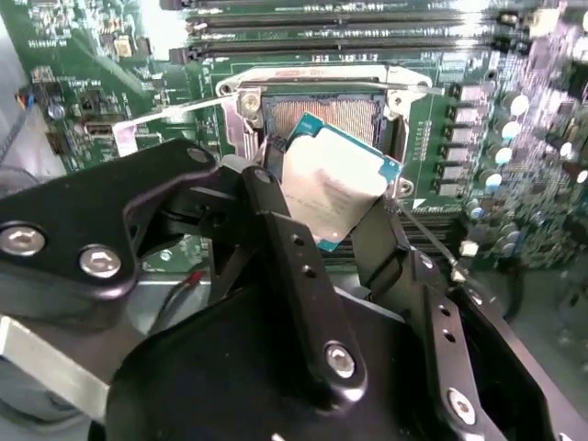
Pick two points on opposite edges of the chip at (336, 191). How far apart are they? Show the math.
Actual span ≈ 4.2 cm
Endpoints: (283, 160), (367, 209)
Span in pixels = √((367 − 283)² + (209 − 160)²) = 97 px
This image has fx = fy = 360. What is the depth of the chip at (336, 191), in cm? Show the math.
Depth = focal length × actual span ÷ span in pixels = 360 × 4.2 ÷ 97 = 15.6 cm
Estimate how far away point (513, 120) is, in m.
0.175
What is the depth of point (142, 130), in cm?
18.8
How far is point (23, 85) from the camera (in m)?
0.177
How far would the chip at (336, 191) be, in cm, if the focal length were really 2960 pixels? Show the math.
Depth = focal length × actual span ÷ span in pixels = 2960 × 4.2 ÷ 97 = 128.2 cm
